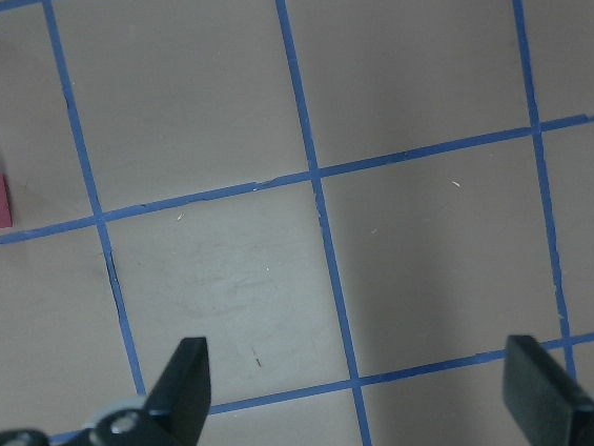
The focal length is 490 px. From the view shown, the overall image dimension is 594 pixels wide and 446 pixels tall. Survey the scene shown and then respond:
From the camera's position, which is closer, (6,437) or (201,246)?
(6,437)

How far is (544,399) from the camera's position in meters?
0.11

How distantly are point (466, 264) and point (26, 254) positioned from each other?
1.598 ft

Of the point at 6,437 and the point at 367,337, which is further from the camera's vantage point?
the point at 367,337

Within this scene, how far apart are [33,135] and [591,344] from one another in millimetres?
656

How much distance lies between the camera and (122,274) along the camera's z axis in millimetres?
549

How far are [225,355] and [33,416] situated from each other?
0.762 ft

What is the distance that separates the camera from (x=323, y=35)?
1.724 feet

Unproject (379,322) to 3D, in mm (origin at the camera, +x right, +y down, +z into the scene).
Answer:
(91, 111, 538)

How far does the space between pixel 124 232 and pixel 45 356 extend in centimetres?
16.7

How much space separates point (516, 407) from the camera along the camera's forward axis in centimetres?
12.8

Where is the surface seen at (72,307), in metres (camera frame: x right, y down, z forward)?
(-0.251, 0.095, 0.554)

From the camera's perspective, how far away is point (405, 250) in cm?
53.3

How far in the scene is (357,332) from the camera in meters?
0.54

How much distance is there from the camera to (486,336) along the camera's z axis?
53.1 cm

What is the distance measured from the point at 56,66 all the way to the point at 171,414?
534mm

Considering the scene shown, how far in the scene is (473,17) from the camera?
1.698 feet

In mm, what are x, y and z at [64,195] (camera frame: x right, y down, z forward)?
(-255, -31, 546)

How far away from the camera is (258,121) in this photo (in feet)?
1.75

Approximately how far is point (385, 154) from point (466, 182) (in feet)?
0.31

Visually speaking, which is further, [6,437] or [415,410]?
[415,410]
